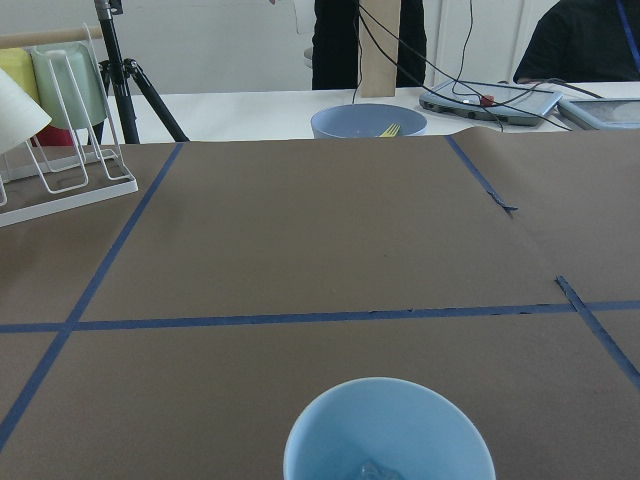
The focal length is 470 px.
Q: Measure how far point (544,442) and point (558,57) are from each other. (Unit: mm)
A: 1524 millimetres.
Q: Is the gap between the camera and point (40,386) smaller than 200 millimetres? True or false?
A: False.
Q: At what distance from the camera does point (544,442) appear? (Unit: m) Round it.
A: 0.27 metres.
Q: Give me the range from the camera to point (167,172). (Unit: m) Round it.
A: 0.60 metres.
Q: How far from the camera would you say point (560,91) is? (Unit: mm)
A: 1184 millimetres.
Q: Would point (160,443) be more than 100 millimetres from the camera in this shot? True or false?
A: True.
